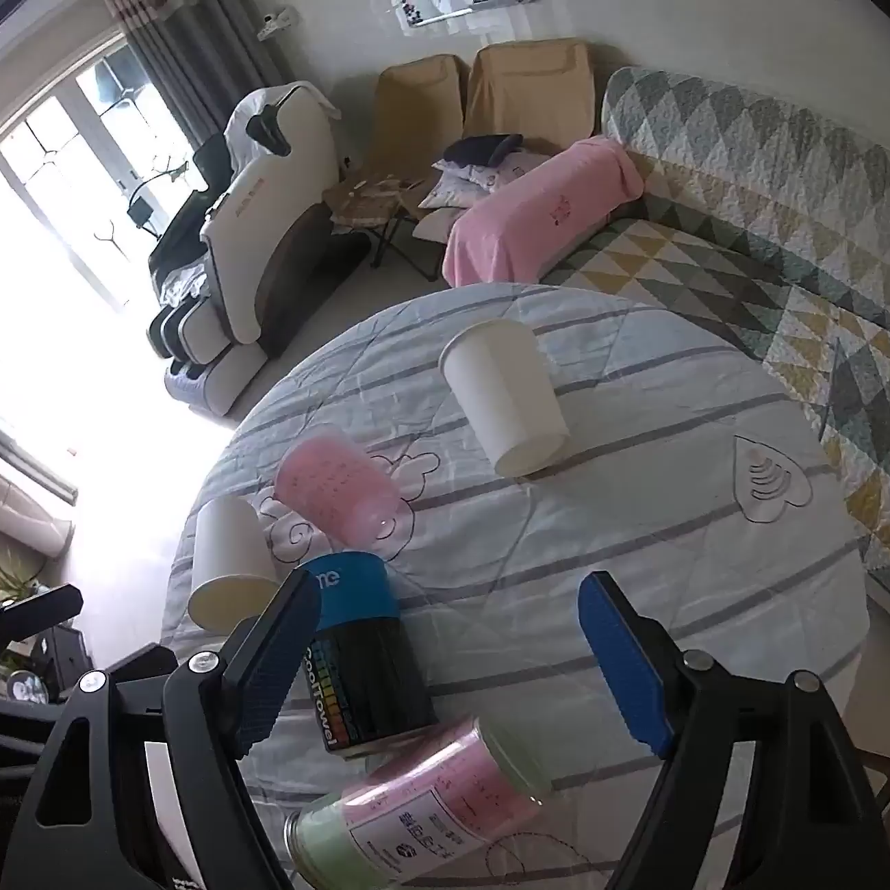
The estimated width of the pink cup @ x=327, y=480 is 2 inches.
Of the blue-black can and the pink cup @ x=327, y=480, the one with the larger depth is the pink cup.
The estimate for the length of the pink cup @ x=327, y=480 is 3 inches.
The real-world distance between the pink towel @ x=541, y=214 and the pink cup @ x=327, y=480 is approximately 31 inches.
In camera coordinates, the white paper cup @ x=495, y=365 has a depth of 10 inches.
